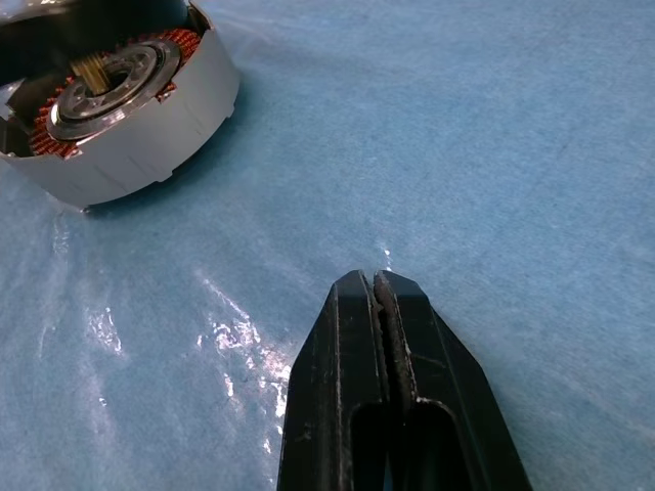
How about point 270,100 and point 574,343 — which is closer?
point 574,343

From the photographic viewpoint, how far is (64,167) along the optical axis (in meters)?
0.129

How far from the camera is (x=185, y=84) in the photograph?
13.1cm

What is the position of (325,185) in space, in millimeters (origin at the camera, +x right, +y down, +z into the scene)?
(0, -21, 130)

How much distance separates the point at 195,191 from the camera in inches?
5.79

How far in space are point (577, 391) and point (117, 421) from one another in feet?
0.364

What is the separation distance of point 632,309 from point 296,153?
0.344 feet

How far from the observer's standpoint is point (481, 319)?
9.5cm

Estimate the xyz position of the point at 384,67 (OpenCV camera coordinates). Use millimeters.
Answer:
(22, -70, 152)

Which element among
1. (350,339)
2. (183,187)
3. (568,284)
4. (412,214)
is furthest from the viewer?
(183,187)

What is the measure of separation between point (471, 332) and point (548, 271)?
24 mm

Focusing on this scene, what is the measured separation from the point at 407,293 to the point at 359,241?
0.034 m

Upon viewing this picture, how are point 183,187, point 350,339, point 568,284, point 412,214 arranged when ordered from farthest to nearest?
1. point 183,187
2. point 412,214
3. point 568,284
4. point 350,339

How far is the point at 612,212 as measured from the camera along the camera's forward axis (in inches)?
3.92

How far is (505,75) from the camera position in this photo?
0.438ft

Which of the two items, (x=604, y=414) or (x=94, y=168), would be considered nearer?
(x=604, y=414)

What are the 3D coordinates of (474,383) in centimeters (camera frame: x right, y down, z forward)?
(2.4, 2.1, 6.4)

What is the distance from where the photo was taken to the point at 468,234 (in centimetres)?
10.7

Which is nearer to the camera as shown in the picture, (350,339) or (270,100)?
(350,339)

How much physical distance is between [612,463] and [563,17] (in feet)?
0.461

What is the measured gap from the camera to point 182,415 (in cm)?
10.2

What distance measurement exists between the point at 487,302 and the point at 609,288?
0.026 metres

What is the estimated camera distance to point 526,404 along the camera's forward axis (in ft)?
0.273
